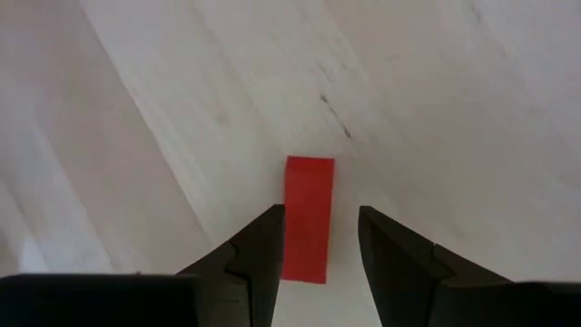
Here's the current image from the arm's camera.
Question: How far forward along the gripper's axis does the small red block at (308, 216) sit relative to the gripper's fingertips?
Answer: About 0.5 cm.

